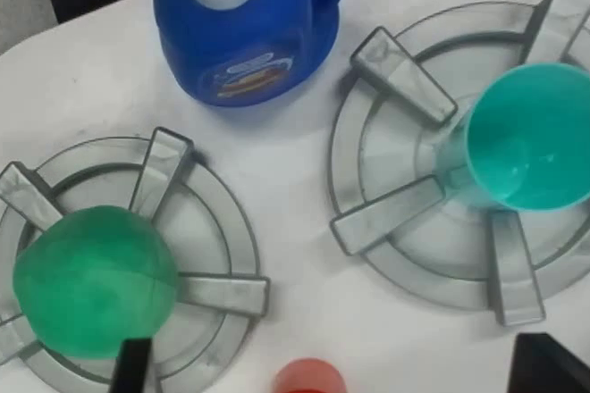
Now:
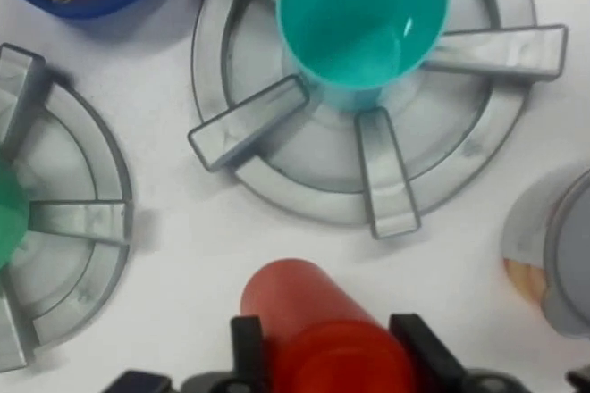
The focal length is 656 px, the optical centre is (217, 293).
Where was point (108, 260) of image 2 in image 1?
[237, 328]
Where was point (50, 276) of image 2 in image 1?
[177, 339]
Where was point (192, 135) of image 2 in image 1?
[334, 222]
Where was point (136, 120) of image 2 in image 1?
[268, 199]
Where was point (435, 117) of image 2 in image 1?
[553, 216]
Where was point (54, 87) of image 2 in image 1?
[197, 166]
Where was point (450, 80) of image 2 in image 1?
hidden
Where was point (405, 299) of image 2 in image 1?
hidden
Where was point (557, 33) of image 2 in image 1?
out of view
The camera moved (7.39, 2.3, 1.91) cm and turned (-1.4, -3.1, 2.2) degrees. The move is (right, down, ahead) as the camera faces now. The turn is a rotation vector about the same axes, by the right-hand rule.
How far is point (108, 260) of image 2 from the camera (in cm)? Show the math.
Same point in image 1: (237, 328)
Lens distortion: small
With the camera's turn undone = (237, 328) rotated by (1.4, 3.1, -2.2) degrees = (274, 311)
Parallax in x = 274 - 108 = 166 px
Pixels from centre = 274 - 217 = 57 px
Depth = (focal length * move right - pixels from centre * move ahead) / parallax = (656 * 7.39 - 57 * 1.91) / 166 = (4847.84 - 108.87) / 166 = 4738.97 / 166 = 28.5 cm
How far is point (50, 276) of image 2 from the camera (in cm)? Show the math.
Same point in image 1: (177, 339)
Lens distortion: small
With the camera's turn undone = (177, 339) rotated by (1.4, 3.1, -2.2) degrees = (214, 324)
Parallax in x = 214 - 50 = 164 px
Pixels from centre = 214 - 217 = -3 px
Depth = (focal length * move right - pixels from centre * move ahead) / parallax = (656 * 7.39 - (-3) * 1.91) / 164 = (4847.84 - (-5.73)) / 164 = 4853.57 / 164 = 29.6 cm
